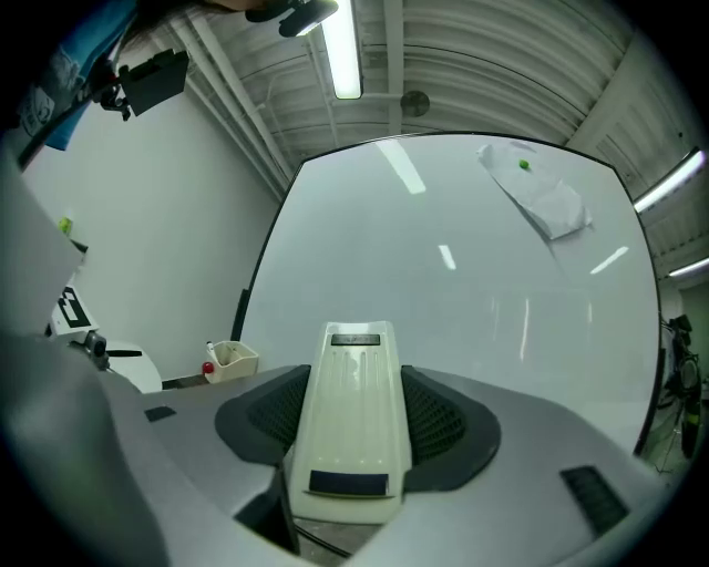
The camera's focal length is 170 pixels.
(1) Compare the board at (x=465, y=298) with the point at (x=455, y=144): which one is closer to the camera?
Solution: That would be the board at (x=465, y=298).
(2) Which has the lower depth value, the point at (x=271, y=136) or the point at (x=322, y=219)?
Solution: I'd say the point at (x=322, y=219).
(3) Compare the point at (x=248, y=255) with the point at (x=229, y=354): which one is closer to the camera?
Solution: The point at (x=229, y=354), by the look of it.
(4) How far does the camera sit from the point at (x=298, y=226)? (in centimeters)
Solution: 46.8 centimetres.
